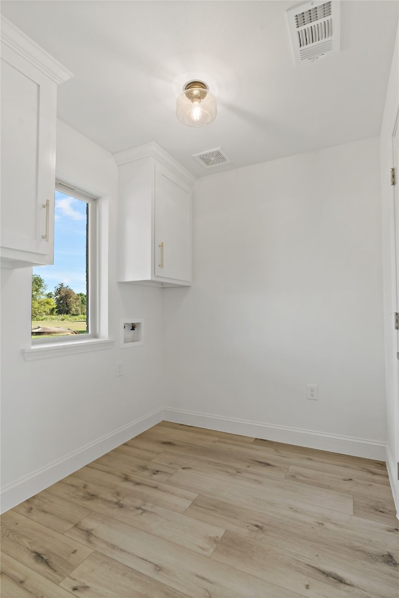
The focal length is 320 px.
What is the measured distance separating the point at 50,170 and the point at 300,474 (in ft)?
7.97

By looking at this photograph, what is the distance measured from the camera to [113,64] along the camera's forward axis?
171 cm

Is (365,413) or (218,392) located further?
(218,392)

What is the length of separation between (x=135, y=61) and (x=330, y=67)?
1.06 m

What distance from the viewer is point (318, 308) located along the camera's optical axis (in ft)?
8.45

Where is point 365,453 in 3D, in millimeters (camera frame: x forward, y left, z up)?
(2367, -1242, -1158)

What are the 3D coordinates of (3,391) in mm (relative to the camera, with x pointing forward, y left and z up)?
(1779, 1102, -520)

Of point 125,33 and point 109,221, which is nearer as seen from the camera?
point 125,33

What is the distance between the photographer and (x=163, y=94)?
1.94m

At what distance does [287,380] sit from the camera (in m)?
2.67

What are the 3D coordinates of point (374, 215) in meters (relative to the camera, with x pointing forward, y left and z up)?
(2.40, -1.33, 0.63)

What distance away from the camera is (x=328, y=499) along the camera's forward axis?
1852 mm

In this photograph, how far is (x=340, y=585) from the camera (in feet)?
4.15

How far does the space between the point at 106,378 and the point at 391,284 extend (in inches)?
84.1

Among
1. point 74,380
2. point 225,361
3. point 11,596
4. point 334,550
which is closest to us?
point 11,596

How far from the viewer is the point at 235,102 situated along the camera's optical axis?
2.02 m

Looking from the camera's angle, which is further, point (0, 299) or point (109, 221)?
point (109, 221)

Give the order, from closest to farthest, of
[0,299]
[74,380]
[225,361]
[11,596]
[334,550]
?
[11,596] < [334,550] < [0,299] < [74,380] < [225,361]

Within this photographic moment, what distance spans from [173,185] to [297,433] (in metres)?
2.38

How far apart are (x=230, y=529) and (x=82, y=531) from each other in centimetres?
74

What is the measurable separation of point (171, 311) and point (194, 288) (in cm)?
34

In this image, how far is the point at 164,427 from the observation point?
9.93ft

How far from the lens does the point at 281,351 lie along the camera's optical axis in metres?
2.70
